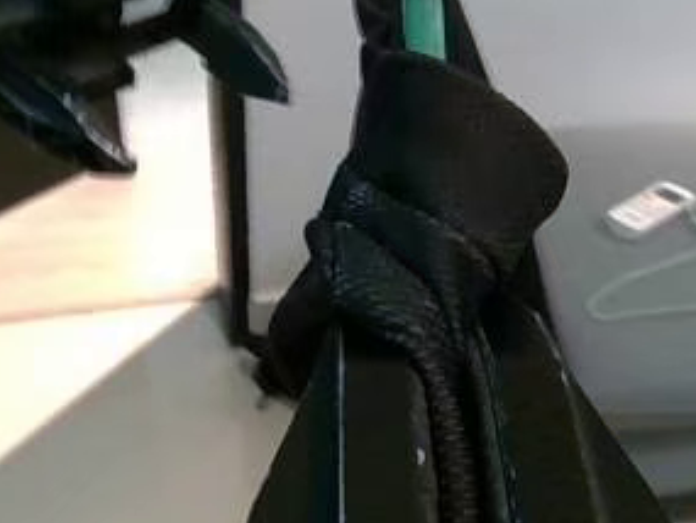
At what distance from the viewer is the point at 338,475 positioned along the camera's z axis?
0.072 metres

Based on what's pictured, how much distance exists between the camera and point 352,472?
7.2 cm

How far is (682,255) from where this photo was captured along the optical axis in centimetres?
100.4

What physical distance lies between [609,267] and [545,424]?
3.124 ft

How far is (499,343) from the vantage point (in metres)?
0.084

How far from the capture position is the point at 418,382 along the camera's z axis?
8.0cm

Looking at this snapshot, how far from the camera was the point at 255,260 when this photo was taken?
4.122 ft

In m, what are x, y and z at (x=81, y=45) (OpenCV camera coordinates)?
(-0.102, -0.083, 0.369)

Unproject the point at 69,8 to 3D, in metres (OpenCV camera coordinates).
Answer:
(-0.104, -0.095, 0.361)

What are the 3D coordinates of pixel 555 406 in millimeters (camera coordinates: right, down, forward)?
(16, 11, 78)

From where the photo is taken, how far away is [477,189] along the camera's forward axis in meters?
0.091

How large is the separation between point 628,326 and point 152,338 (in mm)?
669

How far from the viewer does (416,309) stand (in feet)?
0.274

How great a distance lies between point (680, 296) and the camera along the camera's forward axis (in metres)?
0.963

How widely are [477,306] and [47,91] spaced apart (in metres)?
0.300
